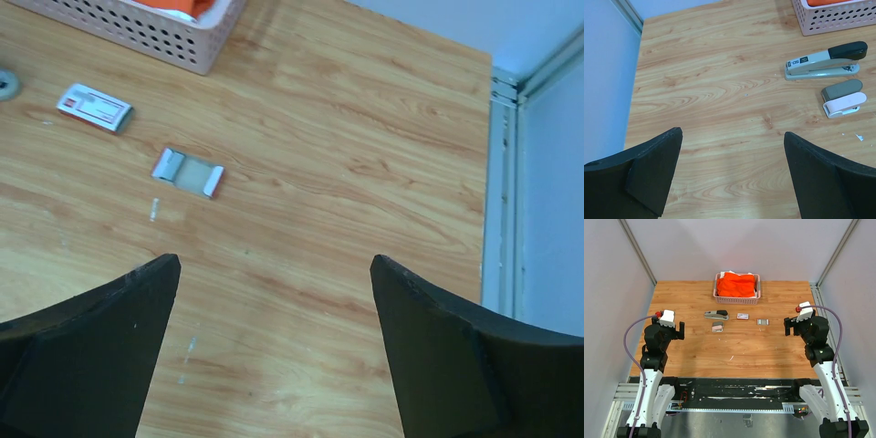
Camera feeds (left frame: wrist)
Operator: What's the remaining forward stroke to the white box at x=94, y=107? No need to be exact. Tell me briefly.
Robot: 26 centimeters more.
Operator: To grab the white box at x=94, y=107, do I steer left or right? Tell me briefly.
Robot: I'd say left.
